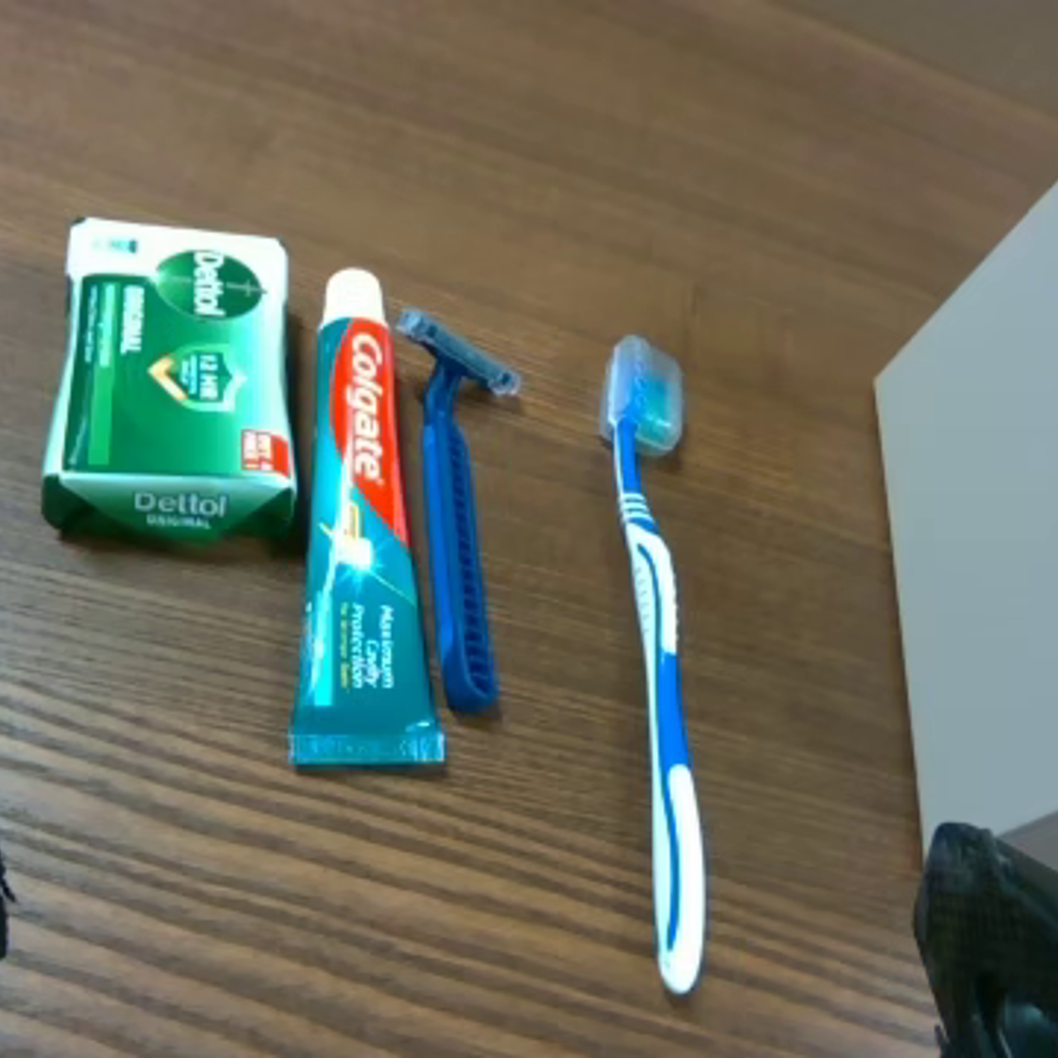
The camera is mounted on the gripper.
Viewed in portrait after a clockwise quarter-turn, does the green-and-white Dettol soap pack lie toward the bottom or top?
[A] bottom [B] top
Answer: B
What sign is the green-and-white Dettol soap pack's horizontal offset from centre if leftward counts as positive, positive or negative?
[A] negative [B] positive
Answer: B
